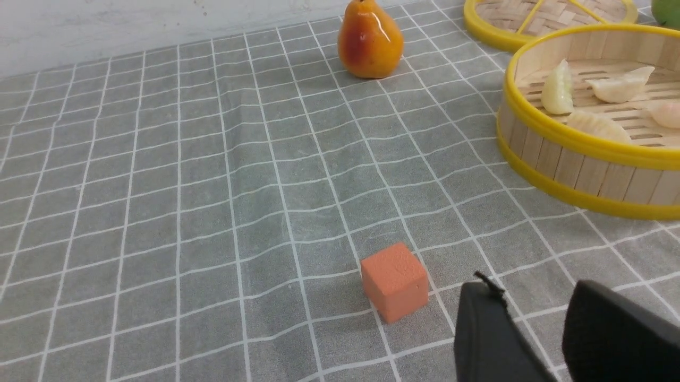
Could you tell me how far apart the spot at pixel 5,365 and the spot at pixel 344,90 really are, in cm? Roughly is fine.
The distance is about 43 cm.

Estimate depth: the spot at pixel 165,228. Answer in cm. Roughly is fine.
Its depth is about 45 cm.

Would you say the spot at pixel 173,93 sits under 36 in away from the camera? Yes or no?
Yes.

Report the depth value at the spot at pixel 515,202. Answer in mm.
Depth: 418 mm.

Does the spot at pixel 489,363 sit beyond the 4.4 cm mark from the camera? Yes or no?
Yes.

